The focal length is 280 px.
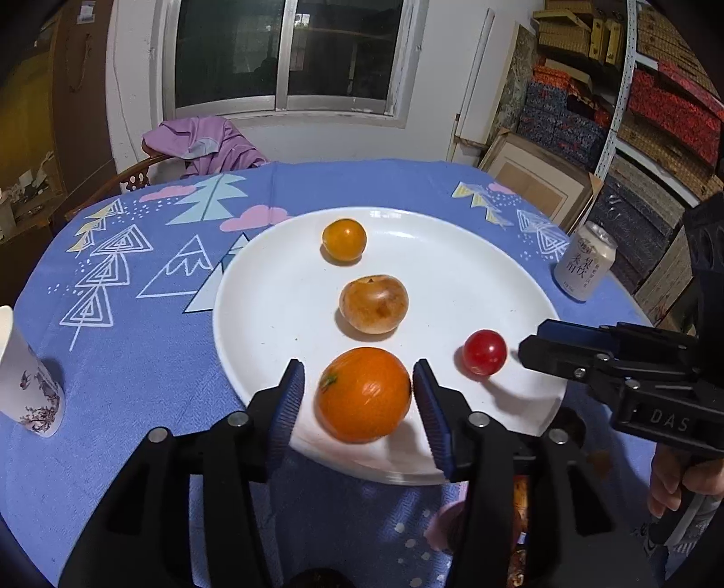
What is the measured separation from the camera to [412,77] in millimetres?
986

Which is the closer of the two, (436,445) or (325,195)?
(436,445)

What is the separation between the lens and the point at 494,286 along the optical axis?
243 mm

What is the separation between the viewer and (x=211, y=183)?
34.9cm

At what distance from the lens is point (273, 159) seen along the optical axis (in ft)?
3.63

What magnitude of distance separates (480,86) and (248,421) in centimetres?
159.8

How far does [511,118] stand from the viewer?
1157 mm

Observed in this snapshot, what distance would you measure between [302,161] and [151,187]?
93.1cm

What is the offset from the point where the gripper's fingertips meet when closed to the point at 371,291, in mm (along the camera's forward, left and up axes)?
(37, -8, 39)

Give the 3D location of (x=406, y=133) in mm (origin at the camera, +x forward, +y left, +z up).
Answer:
(1189, -241, 812)

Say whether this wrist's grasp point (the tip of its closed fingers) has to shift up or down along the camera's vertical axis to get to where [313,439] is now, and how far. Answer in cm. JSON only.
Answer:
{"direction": "down", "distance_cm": 2.9}

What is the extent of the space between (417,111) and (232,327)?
4.543 ft

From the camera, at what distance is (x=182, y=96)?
2.720 ft

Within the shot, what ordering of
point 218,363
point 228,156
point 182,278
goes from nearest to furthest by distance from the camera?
1. point 218,363
2. point 182,278
3. point 228,156

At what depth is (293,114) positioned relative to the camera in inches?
39.68

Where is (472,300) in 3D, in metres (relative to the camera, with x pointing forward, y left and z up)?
(0.236, -0.103, -0.002)

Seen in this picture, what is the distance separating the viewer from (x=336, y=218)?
268 millimetres

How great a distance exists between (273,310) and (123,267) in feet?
0.64

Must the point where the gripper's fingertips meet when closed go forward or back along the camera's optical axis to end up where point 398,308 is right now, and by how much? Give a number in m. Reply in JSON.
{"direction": "forward", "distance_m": 0.038}

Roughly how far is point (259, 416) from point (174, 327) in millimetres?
153

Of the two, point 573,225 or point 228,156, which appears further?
point 573,225

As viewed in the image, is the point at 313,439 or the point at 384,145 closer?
the point at 313,439

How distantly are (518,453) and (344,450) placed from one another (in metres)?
0.08

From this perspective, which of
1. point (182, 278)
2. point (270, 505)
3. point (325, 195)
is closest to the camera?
point (270, 505)

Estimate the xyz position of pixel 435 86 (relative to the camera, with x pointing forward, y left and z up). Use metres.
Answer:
(1.021, -0.373, 1.022)

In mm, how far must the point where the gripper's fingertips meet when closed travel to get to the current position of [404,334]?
79

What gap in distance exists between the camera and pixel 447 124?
1.19m
